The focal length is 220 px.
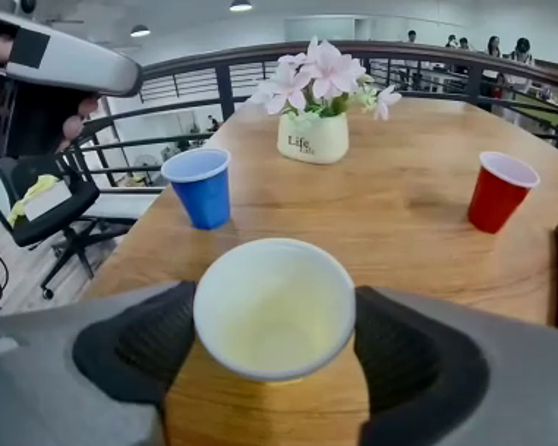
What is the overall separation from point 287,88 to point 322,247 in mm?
205

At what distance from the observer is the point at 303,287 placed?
10.3 centimetres

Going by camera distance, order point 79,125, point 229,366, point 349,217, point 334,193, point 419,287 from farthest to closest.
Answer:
point 334,193
point 349,217
point 419,287
point 79,125
point 229,366

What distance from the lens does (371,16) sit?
3844 mm

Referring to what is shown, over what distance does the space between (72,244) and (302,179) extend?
1458 mm

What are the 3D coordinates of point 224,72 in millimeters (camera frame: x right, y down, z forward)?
(-254, -695, 860)

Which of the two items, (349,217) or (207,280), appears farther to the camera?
(349,217)

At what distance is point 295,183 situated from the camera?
1.034ft

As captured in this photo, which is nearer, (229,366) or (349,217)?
(229,366)

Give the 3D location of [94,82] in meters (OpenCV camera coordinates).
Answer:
(-0.103, -0.073, 0.084)

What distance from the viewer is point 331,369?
0.141 meters

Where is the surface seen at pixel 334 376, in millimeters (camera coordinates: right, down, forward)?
(37, 103, 137)

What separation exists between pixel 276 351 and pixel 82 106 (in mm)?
185

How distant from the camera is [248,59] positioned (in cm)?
80.6

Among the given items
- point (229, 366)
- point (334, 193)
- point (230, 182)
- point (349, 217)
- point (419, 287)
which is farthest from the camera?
point (230, 182)

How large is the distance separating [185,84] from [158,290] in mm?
6478

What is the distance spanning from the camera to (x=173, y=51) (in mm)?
4329

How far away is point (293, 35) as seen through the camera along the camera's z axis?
4.401 meters

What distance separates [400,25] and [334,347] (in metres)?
6.942

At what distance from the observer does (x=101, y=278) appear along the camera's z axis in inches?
7.79

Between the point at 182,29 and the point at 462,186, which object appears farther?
the point at 182,29

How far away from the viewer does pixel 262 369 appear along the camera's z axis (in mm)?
81

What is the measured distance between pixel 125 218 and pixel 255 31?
5494mm
